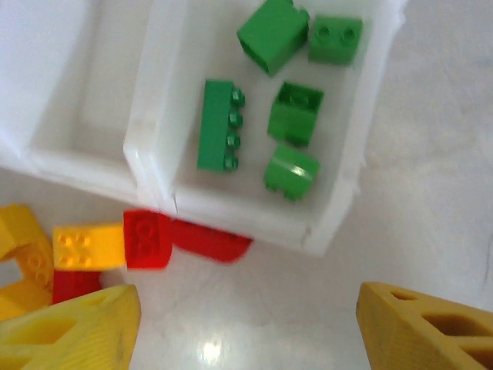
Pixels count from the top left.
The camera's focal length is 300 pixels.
Q1. If the small green studded plastic brick at x=334, y=40's image x-coordinate (increasing rightward) were mistakenly reported using the green lego at x=223, y=98's, would the value be too small or too large?
A. too small
B. too large
A1. A.

Q2. With left and right reversed by mistake, which of the small green studded plastic brick at x=334, y=40 or the green lego at x=223, y=98 would be picked as 'the one on the left'?
A. the green lego
B. the small green studded plastic brick
A2. B.

